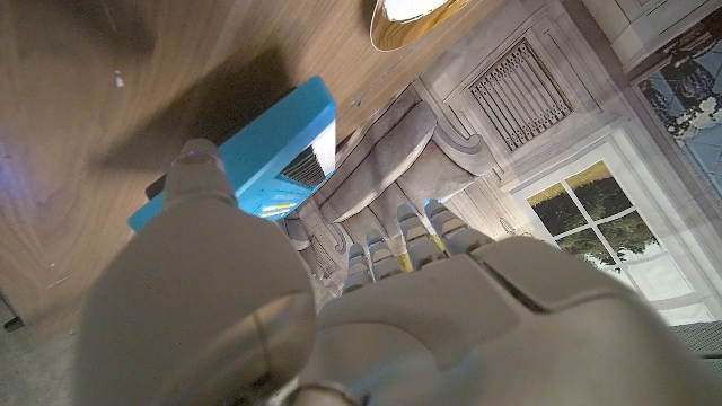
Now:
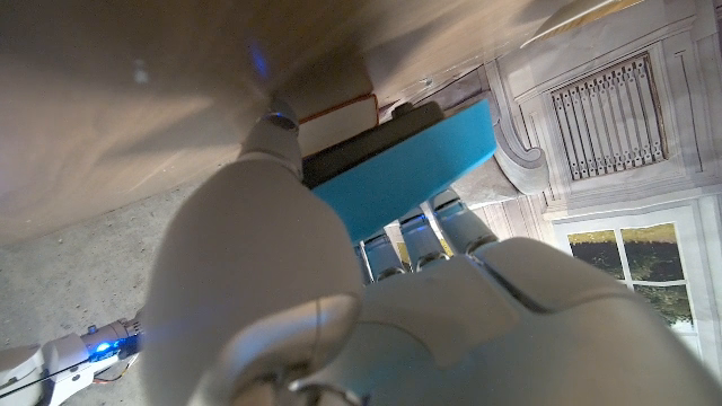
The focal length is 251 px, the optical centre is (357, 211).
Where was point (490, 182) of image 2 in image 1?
[448, 175]
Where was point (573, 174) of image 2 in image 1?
[510, 146]
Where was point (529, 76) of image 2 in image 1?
[448, 81]
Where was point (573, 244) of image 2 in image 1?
[534, 205]
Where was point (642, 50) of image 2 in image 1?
[520, 38]
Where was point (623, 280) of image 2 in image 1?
[587, 224]
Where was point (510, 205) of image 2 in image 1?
[471, 190]
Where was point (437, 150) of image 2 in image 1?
[294, 105]
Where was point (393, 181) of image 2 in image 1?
[271, 126]
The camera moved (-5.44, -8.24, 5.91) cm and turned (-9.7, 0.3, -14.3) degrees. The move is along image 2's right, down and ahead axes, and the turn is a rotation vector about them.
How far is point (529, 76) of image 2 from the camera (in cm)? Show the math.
Match in image 1: (448, 81)
Lens distortion: small, but non-square pixels can throw off triangulation
Depth by eye ≈ 54.4 cm
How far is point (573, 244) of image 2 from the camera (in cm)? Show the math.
Match in image 1: (534, 205)
Lens distortion: small
Corrected for the turn = (534, 205) rotated by (9.7, -0.3, 14.3) degrees = (534, 207)
Parallax in x = 534 - 573 = -39 px
Pixels from centre = 534 - 357 = 177 px
Depth = (focal length · move right - pixels from centre · move ahead) / parallax = (251 · (-5.44) - 177 · 5.91) / (-39) = (-1365.44 - 1046.07) / (-39) = -2411.51 / (-39) = 61.8 cm
